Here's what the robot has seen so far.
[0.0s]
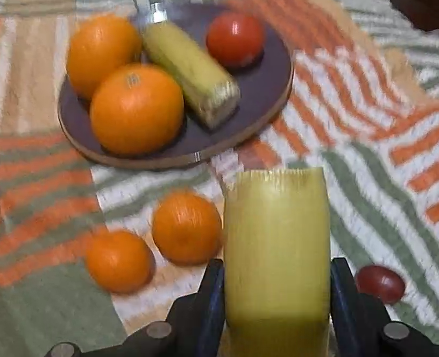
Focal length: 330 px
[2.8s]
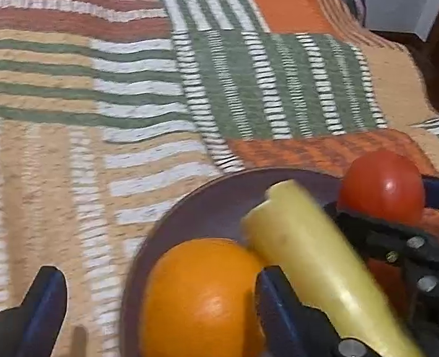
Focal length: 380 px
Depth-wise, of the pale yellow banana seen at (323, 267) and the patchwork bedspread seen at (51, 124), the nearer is the pale yellow banana.
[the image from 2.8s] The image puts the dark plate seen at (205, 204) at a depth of 21.9 centimetres.
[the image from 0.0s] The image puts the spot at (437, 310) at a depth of 14.6 centimetres.
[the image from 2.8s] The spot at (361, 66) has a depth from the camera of 39.8 centimetres.
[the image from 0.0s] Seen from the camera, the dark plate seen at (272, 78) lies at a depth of 24.4 centimetres.
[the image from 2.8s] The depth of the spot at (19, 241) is 17.9 centimetres.
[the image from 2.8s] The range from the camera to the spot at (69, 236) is 20.4 centimetres.
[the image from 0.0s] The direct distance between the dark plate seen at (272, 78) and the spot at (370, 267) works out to 15.7 centimetres.
